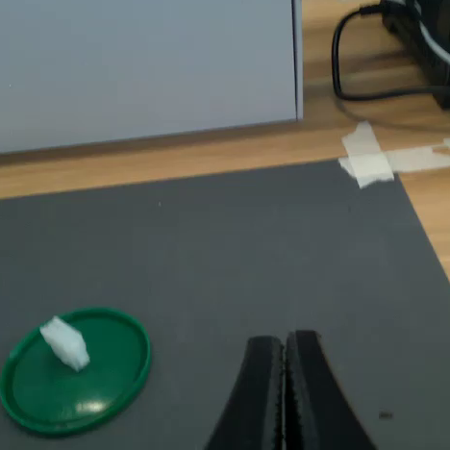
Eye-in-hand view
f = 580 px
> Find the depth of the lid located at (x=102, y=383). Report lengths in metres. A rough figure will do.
It's roughly 0.34 metres from the lens.
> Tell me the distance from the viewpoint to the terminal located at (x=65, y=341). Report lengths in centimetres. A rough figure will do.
Its depth is about 35 centimetres.
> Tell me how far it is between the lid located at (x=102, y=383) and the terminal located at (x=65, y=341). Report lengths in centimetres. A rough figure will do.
That's roughly 3 centimetres.
